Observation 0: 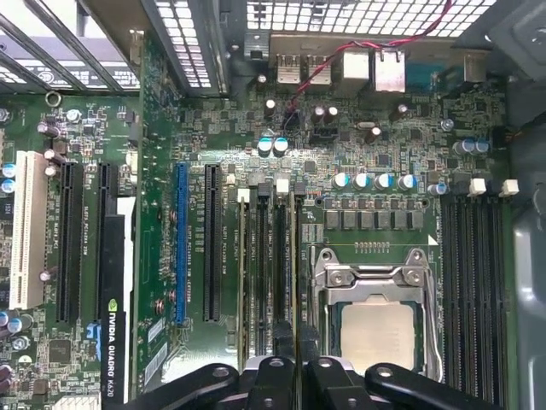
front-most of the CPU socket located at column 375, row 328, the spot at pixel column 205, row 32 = the spot at pixel column 205, row 32
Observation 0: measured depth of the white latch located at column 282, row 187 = 18.5 centimetres
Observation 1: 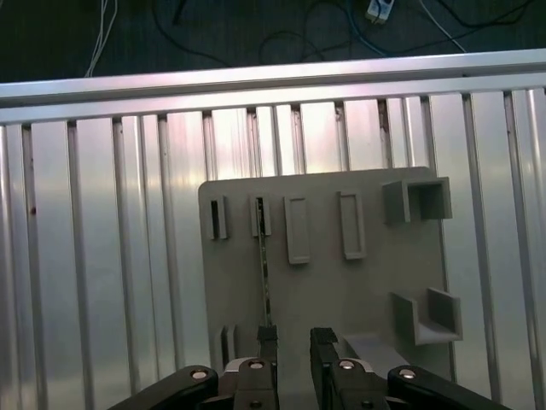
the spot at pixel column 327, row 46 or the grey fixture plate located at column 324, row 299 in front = the grey fixture plate located at column 324, row 299
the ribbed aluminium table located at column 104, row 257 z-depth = 29.2 centimetres
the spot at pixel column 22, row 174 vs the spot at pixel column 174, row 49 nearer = the spot at pixel column 22, row 174
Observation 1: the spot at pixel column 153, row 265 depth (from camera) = 29.4 centimetres
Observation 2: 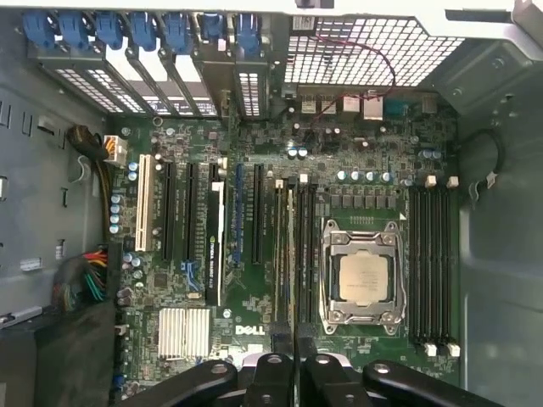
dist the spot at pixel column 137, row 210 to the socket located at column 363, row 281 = 21.4 centimetres
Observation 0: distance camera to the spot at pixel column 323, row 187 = 20.6 centimetres
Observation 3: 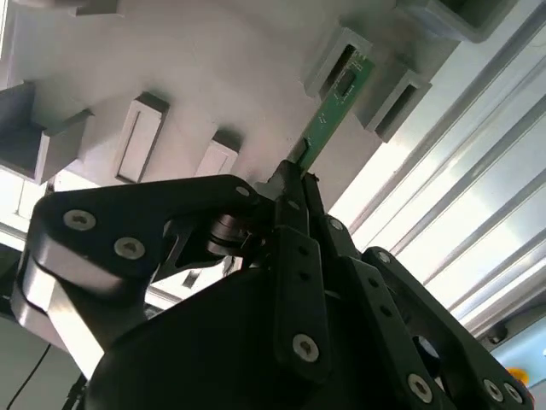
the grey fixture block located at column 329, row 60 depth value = 16.0 centimetres
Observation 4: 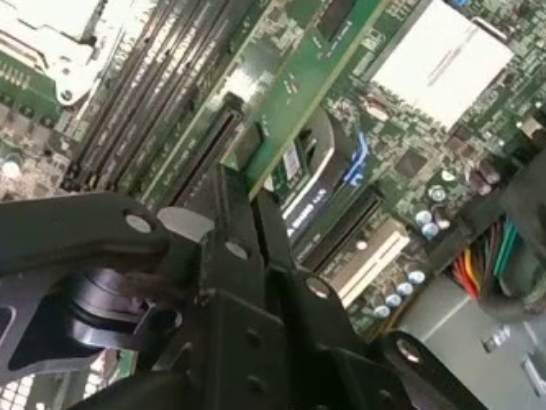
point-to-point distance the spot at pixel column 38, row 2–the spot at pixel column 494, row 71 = 19.2 centimetres
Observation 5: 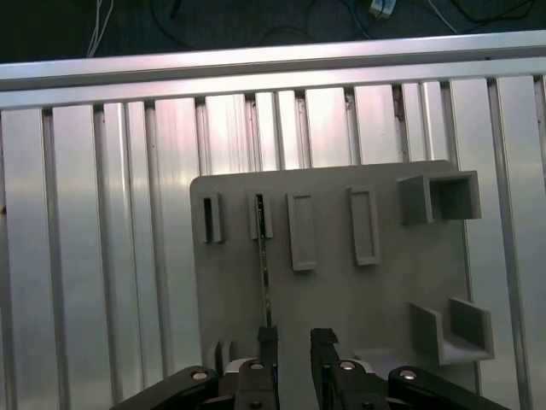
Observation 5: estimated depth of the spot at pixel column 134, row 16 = 109.4 centimetres
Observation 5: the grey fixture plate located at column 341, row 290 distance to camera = 25.6 centimetres
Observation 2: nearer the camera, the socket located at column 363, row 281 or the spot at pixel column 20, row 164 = the spot at pixel column 20, row 164
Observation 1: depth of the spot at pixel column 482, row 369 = 29.9 centimetres
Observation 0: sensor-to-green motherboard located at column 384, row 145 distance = 21.0 centimetres
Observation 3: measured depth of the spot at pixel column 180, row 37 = 17.6 centimetres
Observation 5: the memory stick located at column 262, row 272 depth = 24.9 centimetres
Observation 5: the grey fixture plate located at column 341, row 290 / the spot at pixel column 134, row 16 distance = 119.9 centimetres
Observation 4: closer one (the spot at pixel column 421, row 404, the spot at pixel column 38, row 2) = the spot at pixel column 421, row 404
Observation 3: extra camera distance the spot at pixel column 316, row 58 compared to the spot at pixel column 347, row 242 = 5.7 centimetres
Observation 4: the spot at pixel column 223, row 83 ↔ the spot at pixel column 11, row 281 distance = 21.3 centimetres
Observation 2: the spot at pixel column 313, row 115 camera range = 30.6 centimetres
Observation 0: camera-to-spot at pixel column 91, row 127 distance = 19.9 centimetres
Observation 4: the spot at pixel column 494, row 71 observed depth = 28.8 centimetres
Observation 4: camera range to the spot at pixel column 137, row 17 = 27.3 centimetres
